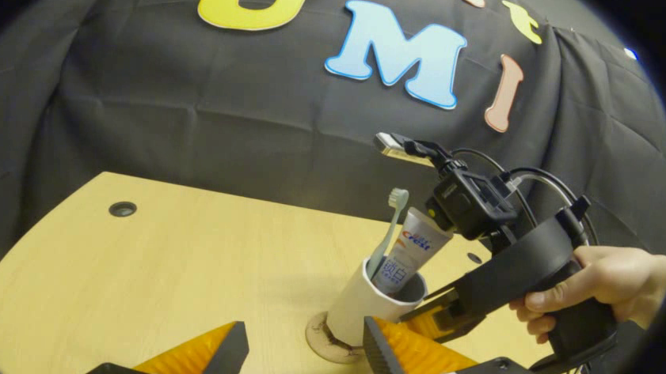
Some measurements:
Query: distance from camera to the spot at (482, 293)?
1: 0.088m 2: 0.158m 3: 0.027m 4: 0.049m
Result: 2
Query: Tell me the distance between the camera and the spot at (492, 93).
1: 1.561m 2: 3.060m 3: 0.797m
Result: 3
Query: For my depth test, please say which of the coaster at (329, 339) and the cup at (364, 304) is the farther object.
1: the coaster 2: the cup
Result: 1
Query: Is the spot at (152, 156) set back farther from the camera than the spot at (337, 293)?
1: Yes 2: No
Result: 1
Query: What is the depth separation between the pale wooden table at (134, 275) and the wrinkled black cloth at (180, 108), the farther of the two?
1: 0.371m 2: 0.175m 3: 0.255m 4: 0.539m
Result: 1
Query: Give the depth of the spot at (375, 211) relative to the camera.
1: 0.090m 2: 0.870m 3: 0.408m 4: 0.191m
Result: 2
